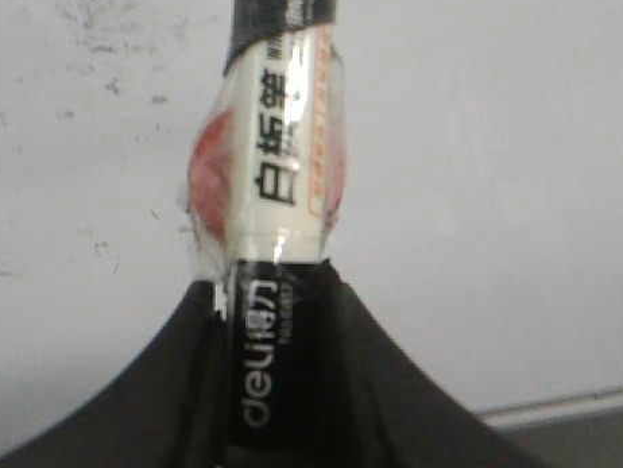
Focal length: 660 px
Comparing how far the board at (x=541, y=128) and the surface at (x=2, y=57) are from the camera, the nearer is the surface at (x=2, y=57).
Of the surface at (x=80, y=150) and the surface at (x=250, y=84), the camera is farther from the surface at (x=80, y=150).
In the real scene, the board at (x=541, y=128) and the surface at (x=80, y=150) are separated by 8.2 inches, point to point.
From the lens, the surface at (x=506, y=242) is about 13.5 inches away.
Judging by eye, the surface at (x=513, y=86) is 11.8 inches from the camera.
The distance between the lens and the surface at (x=483, y=425) is 2.9 inches.
The surface at (x=424, y=220) lies at roughly 12.9 inches from the camera.
